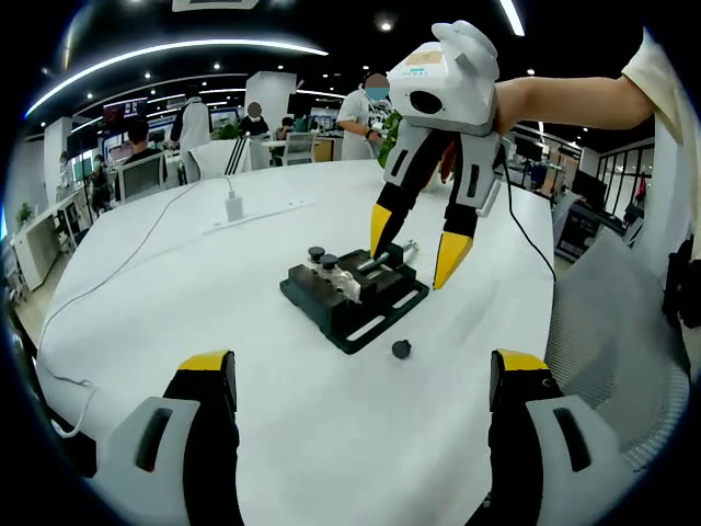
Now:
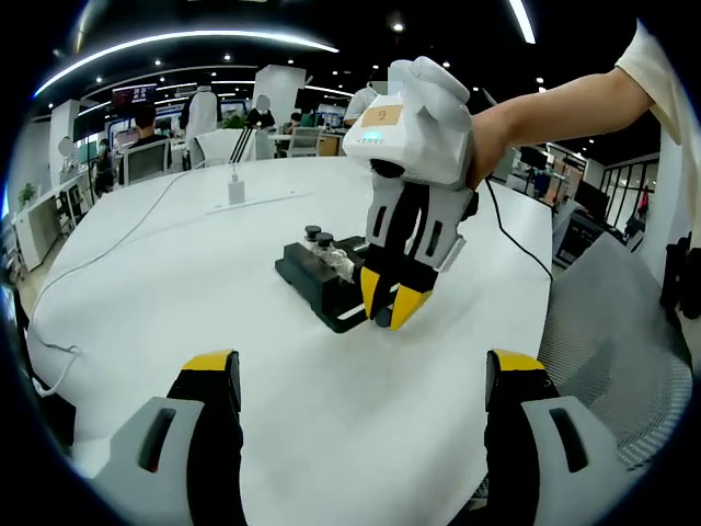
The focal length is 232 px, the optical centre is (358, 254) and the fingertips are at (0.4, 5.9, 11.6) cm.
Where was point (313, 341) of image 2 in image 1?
[323, 363]
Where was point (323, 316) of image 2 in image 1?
[333, 338]
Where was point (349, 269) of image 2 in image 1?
[356, 290]
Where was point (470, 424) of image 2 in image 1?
[475, 427]
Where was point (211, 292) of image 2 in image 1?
[217, 317]
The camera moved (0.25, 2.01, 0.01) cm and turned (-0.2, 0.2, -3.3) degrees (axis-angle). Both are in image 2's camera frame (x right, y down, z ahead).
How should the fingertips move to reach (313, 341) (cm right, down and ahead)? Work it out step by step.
Match in image 1: (323, 363)
Lens distortion: too large to triangulate
Depth ≈ 19.8 cm
Right of the camera ≈ -4.1 cm
Down from the camera ≈ 7.9 cm
From the fingertips = (right, down, depth) - fingertips = (-4.1, 7.9, 19.8) - (0.4, 5.9, 11.6) = (-4.5, 2.0, 8.2) cm
Between the fingers? no
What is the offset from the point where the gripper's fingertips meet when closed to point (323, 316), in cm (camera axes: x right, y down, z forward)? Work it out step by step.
Match in image 1: (333, 338)
Lens distortion: too large to triangulate
Depth ≈ 22.0 cm
Right of the camera = (x - centre x) * depth / focal length = (323 - 358) * 22.0 / 232 = -3.3 cm
Down from the camera = (y - centre y) * depth / focal length = (316 - 254) * 22.0 / 232 = 5.9 cm
From the fingertips = (right, down, depth) - fingertips = (-3.3, 5.9, 22.0) - (0.4, 5.9, 11.6) = (-3.7, 0.0, 10.4) cm
Between the fingers? no
